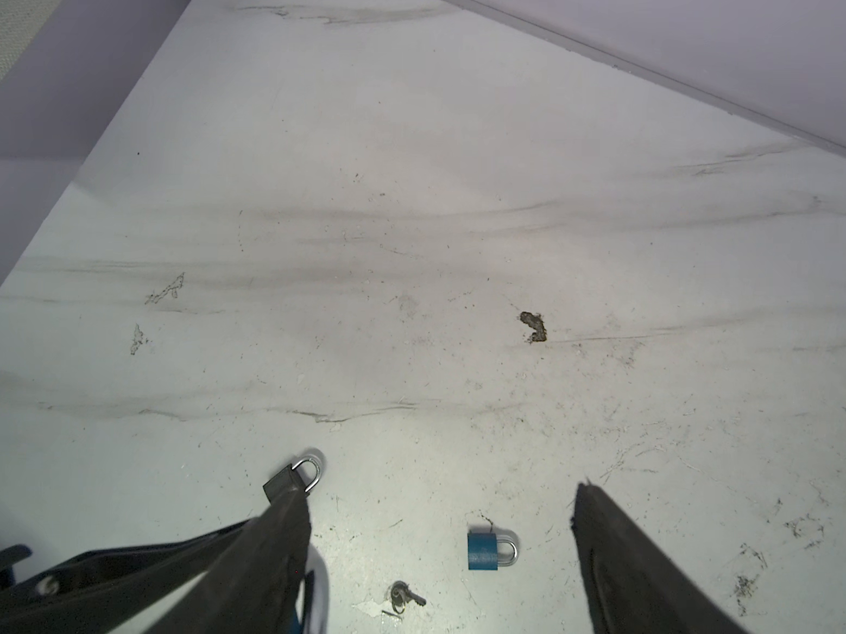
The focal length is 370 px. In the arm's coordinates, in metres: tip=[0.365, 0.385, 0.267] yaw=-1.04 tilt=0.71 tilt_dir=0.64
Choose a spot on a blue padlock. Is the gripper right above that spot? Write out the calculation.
Blue padlock: at (484, 560)
Spot straight below the gripper: (458, 425)
Gap right in the picture ≈ 0.019 m
Gap up in the picture ≈ -0.099 m
Picture right, in the arm's axes = (cos(yaw), sin(yaw)) = (cos(-1.04), sin(-1.04)) = (0.506, -0.862)
Picture up, in the arm's axes = (-sin(yaw), cos(yaw)) = (0.862, 0.506)
Move = gap right × picture right + gap up × picture up = 0.019 × (0.506, -0.862) + (-0.099) × (0.862, 0.506) = (-0.076, -0.066) m
New position = tip + move = (0.365, 0.385) + (-0.076, -0.066) = (0.289, 0.319) m
Length of the move = √((-0.076)² + (-0.066)²) = 0.101 m
Lined up (within 0.02 m)? 0.101 ≥ 0.02, so no
